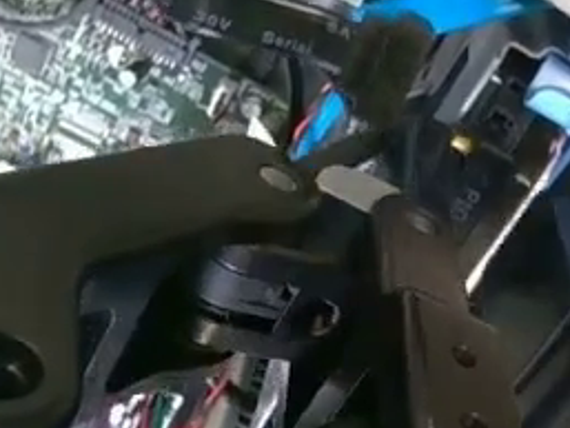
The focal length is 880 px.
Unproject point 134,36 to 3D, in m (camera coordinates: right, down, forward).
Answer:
(-0.048, -0.059, 0.305)

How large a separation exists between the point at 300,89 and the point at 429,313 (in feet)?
0.656

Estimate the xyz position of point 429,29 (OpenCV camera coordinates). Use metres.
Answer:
(0.023, -0.029, 0.138)

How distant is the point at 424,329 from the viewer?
9.6cm

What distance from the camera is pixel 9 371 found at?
77 mm

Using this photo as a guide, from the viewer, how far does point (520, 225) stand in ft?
0.498

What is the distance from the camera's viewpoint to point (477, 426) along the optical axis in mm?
85

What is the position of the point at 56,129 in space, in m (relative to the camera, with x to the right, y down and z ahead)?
(-0.078, -0.029, 0.328)

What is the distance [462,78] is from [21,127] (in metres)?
0.211

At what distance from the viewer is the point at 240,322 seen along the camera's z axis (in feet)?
0.363

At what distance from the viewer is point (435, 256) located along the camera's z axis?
117 mm

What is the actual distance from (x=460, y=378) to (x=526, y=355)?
0.139 ft

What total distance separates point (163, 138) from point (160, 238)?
22.8cm

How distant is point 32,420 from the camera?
0.072m

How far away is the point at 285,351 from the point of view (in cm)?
11.2

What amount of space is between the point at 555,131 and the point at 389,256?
0.061m

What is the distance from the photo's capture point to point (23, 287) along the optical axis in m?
0.083
